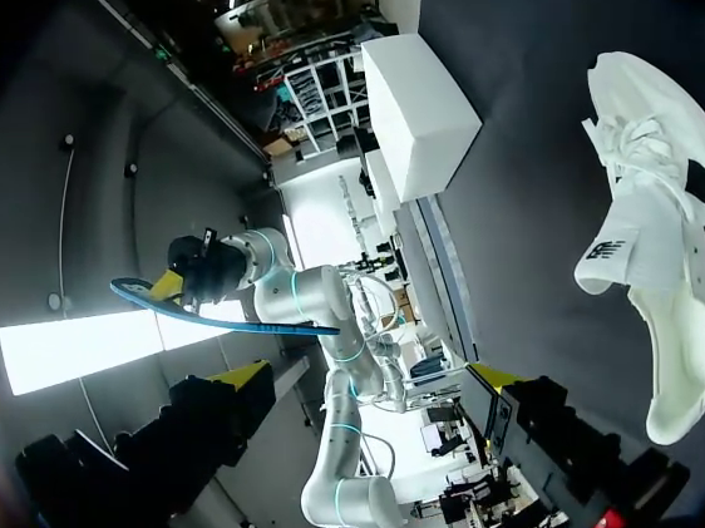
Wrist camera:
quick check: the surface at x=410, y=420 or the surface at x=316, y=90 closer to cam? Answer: the surface at x=316, y=90
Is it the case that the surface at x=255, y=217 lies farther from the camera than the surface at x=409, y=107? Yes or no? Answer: yes
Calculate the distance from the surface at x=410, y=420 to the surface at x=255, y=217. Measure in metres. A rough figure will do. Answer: about 5.2 m
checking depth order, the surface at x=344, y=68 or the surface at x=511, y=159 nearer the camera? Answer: the surface at x=511, y=159
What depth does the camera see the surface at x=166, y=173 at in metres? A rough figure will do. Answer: about 2.7 m
